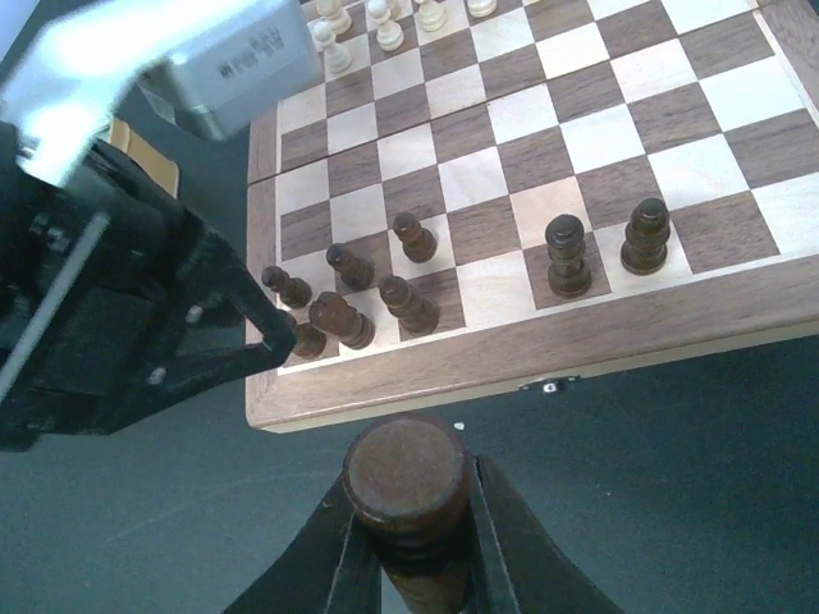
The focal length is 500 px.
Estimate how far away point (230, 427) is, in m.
0.27
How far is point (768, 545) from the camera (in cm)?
17.6
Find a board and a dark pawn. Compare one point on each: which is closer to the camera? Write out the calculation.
Board: pixel (521, 115), depth: about 24.7 cm
Dark pawn: pixel (644, 252), depth: about 18.4 cm
Depths: 18.4 < 24.7
Closer: dark pawn
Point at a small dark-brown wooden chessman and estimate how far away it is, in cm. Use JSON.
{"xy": [419, 242], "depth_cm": 22.5}
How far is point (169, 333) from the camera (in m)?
0.15
